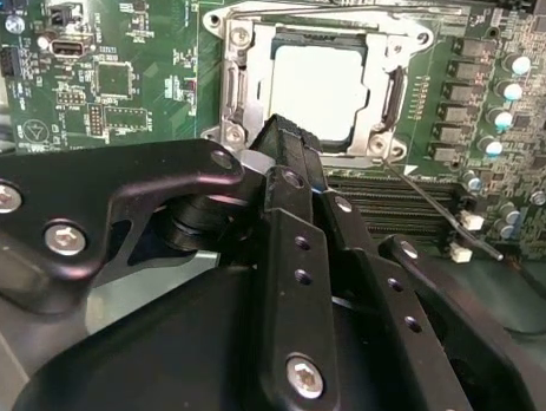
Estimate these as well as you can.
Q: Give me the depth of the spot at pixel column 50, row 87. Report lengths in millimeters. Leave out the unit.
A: 213
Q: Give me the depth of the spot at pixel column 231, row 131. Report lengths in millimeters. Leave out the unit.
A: 222
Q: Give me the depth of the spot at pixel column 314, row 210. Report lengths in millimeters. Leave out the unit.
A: 130
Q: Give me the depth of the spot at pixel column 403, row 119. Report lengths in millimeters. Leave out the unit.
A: 230
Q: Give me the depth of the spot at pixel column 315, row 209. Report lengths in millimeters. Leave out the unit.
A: 130
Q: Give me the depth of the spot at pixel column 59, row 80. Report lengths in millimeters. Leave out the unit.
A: 212
